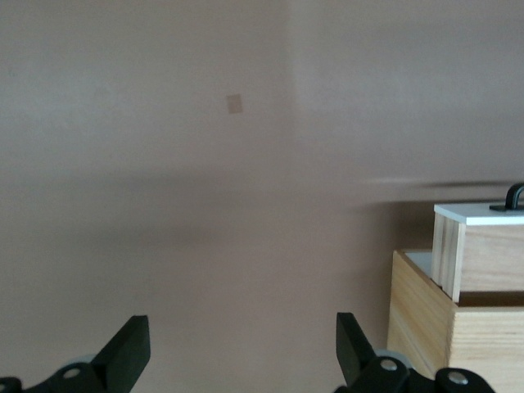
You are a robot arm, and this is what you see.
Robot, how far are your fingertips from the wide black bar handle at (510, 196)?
around 15.5 inches
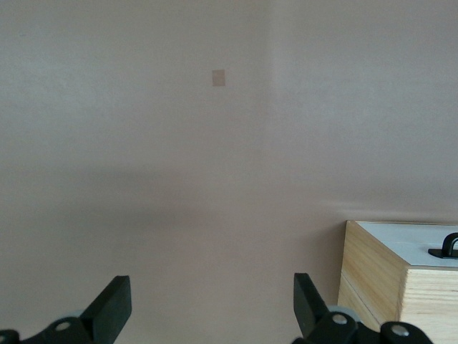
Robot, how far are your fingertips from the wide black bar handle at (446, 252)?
around 15.9 inches
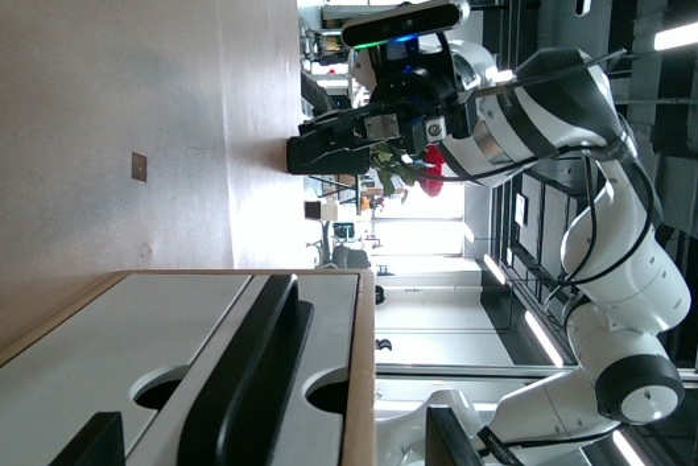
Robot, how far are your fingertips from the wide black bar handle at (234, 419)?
around 0.6 inches
